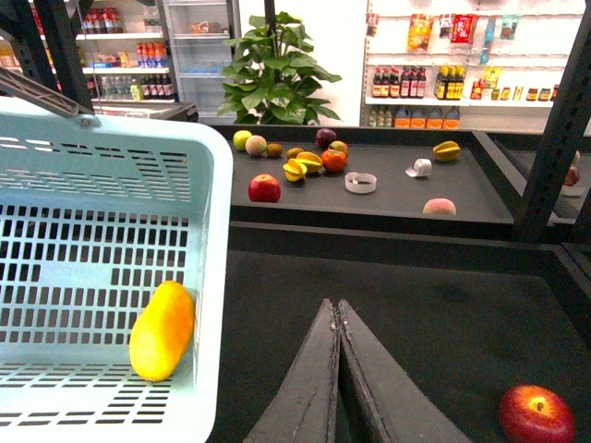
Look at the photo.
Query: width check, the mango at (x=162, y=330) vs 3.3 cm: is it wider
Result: Yes
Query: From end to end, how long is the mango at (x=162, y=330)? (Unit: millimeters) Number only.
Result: 106
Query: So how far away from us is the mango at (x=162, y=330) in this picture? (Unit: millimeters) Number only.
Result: 397
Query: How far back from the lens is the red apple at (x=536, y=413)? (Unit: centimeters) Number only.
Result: 45
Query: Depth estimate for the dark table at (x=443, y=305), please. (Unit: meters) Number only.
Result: 0.71
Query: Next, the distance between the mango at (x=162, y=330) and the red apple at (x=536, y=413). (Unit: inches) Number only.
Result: 18
